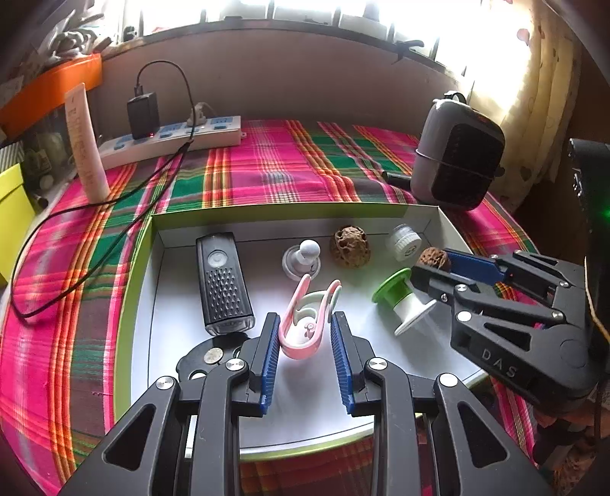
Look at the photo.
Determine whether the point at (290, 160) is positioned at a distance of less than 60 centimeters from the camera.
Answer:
yes
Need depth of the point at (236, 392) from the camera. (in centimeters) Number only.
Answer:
6.7
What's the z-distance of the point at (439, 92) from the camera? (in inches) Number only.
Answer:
17.3
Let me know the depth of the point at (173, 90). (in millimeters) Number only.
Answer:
332
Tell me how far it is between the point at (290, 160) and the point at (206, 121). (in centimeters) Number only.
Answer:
15.9
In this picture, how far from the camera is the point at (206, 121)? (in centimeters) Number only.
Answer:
29.5
